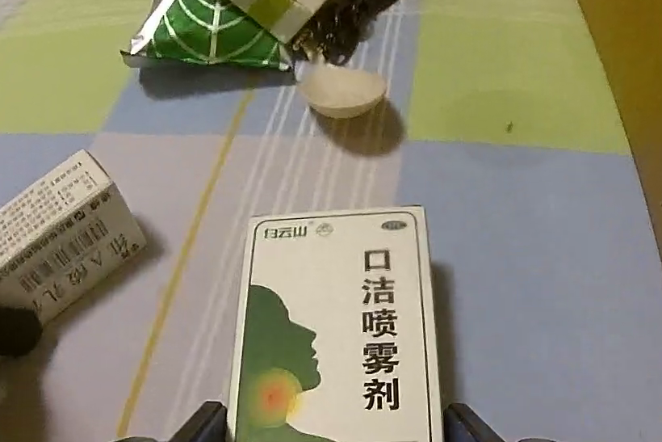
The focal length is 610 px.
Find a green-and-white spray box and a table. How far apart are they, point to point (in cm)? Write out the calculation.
Green-and-white spray box: at (341, 400), depth: about 13.1 cm
Table: at (30, 69), depth: about 31.5 cm
Gap across the image: about 23.6 cm
Depth gap = 31.5 - 13.1 = 18.4 cm
Distance = sqrt(gap across the image^2 + depth gap^2) = sqrt(23.6^2 + 18.4^2) = 29.9 cm
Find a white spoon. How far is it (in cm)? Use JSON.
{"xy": [345, 89], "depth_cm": 24.1}
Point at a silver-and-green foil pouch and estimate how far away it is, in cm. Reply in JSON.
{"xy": [207, 28], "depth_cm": 27.0}
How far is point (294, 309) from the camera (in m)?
0.146
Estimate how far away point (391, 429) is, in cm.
12.5
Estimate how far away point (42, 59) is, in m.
0.319
